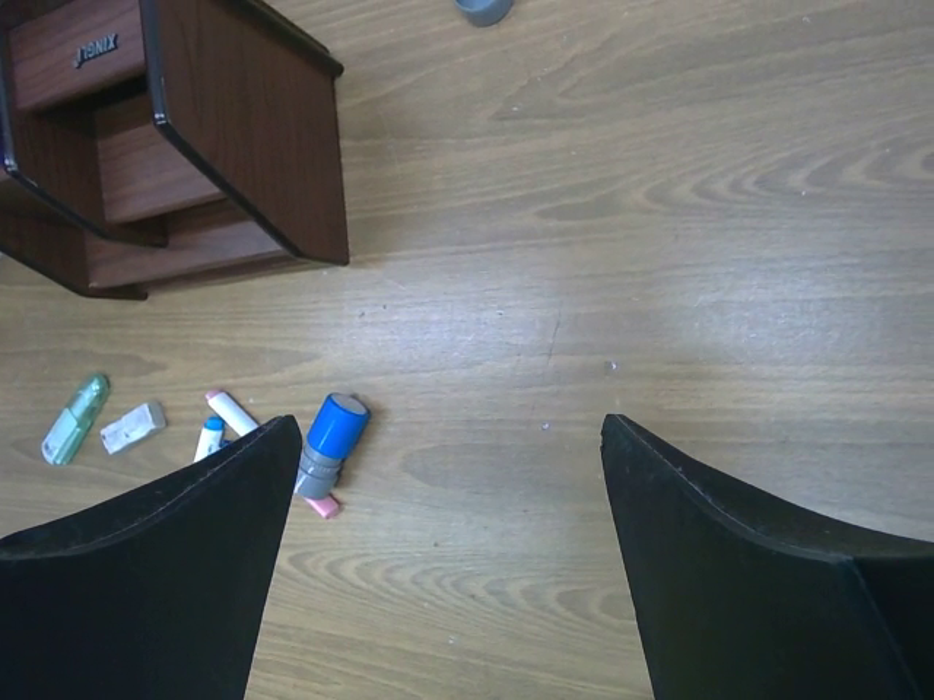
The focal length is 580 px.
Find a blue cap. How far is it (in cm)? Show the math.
Pixel: (342, 419)
Opposite edges: (324, 453), (352, 397)
Size in pixels = √((352 - 324)² + (453 - 397)²) = 63 px
True size ≈ 3.7 cm
Depth = focal length · true size / size in pixels = 580 · 3.7 / 63 = 34.1 cm
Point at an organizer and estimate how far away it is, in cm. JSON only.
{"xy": [170, 124], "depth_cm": 24.1}
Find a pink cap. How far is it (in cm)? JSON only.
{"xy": [326, 506], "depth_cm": 35.7}
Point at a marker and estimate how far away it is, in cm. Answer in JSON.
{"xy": [225, 407], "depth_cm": 38.6}
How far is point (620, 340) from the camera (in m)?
0.299
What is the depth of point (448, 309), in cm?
33.6
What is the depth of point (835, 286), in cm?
26.3
